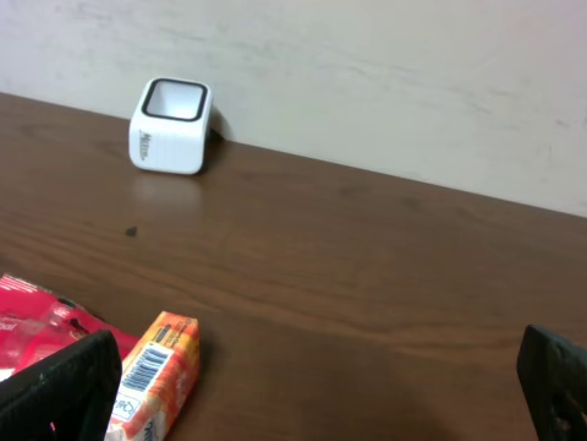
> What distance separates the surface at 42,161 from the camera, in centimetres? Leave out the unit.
48.6
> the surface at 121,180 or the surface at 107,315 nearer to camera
surface at 107,315
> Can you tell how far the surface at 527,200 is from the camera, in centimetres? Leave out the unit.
56.6
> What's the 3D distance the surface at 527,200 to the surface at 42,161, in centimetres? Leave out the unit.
65.2
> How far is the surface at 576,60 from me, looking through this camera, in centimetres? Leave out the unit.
46.7
